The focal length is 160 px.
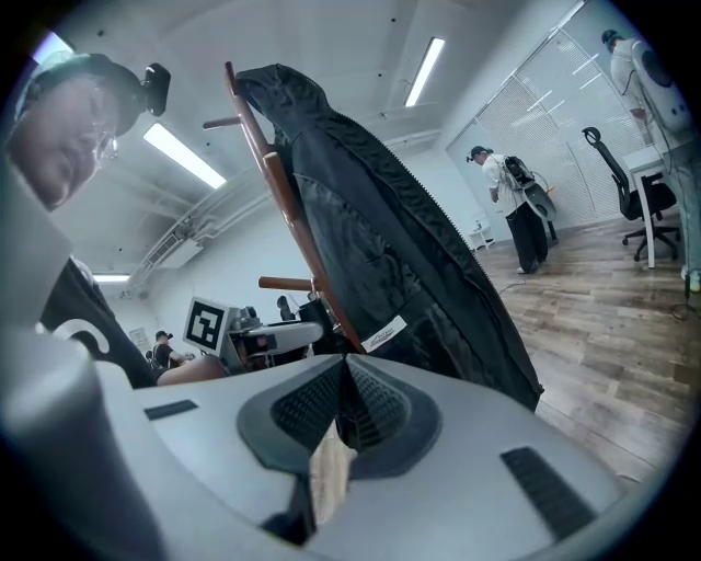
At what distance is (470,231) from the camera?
3.102 metres

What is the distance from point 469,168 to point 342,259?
164.03 inches

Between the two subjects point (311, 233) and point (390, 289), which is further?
point (311, 233)

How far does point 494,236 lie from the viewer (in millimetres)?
2894

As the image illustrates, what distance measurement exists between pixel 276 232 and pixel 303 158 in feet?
10.457

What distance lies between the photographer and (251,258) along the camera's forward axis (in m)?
2.951

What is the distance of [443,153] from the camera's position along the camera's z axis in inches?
119.17

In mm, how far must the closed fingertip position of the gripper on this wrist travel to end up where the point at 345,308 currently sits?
92

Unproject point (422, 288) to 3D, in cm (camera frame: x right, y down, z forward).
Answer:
(7.0, 1.0, 15.5)

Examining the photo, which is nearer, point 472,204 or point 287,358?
point 287,358

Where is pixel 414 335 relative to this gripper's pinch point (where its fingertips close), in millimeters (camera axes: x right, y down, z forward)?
(72, 6, 51)

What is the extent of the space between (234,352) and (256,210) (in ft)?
11.181

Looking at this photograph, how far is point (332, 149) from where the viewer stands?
163mm

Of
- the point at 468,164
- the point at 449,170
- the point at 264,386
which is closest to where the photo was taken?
the point at 264,386

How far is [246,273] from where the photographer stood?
2948 mm

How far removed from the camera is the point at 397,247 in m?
0.157

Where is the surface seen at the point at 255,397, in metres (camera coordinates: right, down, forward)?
(-0.034, 0.043, 0.047)

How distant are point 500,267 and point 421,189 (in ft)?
10.109

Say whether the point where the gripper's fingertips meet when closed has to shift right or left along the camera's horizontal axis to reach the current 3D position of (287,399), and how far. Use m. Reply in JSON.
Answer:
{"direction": "left", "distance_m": 0.018}

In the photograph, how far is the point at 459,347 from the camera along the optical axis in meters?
0.146

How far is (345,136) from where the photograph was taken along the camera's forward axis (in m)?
0.158

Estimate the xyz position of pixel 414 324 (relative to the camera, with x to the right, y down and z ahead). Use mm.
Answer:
(65, 47, 157)

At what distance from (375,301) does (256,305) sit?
133.20 inches

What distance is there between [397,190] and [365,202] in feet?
0.118

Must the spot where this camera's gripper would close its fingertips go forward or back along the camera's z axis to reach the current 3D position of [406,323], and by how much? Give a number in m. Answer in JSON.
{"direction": "forward", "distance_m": 0.053}

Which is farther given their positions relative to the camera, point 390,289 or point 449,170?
point 449,170

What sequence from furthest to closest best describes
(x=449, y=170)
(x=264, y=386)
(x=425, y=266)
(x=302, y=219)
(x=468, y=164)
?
(x=449, y=170), (x=468, y=164), (x=302, y=219), (x=425, y=266), (x=264, y=386)
